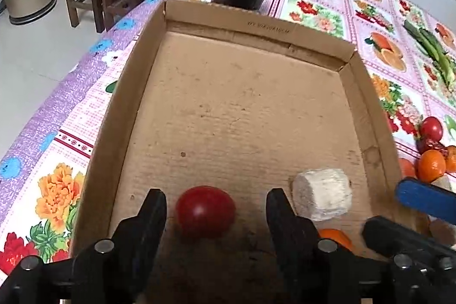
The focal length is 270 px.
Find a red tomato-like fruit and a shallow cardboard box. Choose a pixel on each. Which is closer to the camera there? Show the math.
Red tomato-like fruit: pixel (206, 211), depth ≈ 13.2 cm
Shallow cardboard box: pixel (234, 100), depth ≈ 21.4 cm
Depths: 13.2 < 21.4
Answer: red tomato-like fruit
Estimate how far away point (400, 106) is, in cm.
26.6
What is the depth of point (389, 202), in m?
0.167
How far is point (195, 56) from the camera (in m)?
0.234
